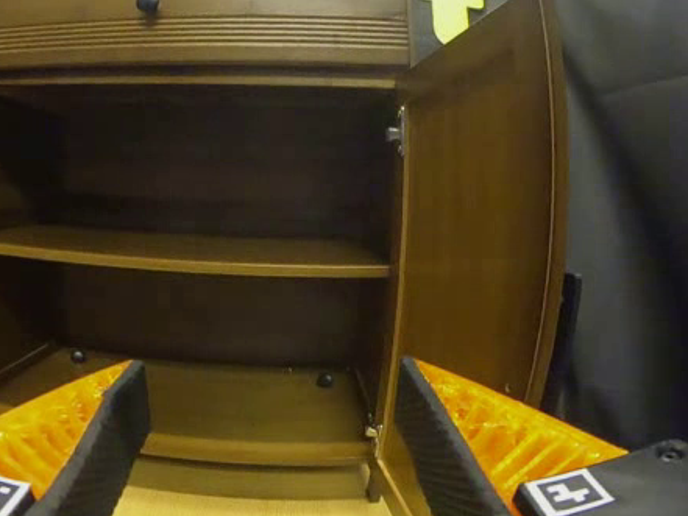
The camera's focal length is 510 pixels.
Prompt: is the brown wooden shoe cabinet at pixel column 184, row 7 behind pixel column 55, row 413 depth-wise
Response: Yep.

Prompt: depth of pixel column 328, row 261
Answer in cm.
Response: 55.4

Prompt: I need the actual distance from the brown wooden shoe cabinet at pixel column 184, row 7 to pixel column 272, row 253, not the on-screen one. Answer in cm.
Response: 33.4

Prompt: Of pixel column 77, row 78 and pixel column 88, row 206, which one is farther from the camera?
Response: pixel column 88, row 206

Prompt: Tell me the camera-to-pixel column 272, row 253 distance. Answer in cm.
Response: 58.7

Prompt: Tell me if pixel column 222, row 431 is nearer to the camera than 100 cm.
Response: Yep.

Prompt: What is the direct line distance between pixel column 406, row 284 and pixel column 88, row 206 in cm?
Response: 56.8

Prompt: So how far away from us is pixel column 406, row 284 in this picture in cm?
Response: 51.5

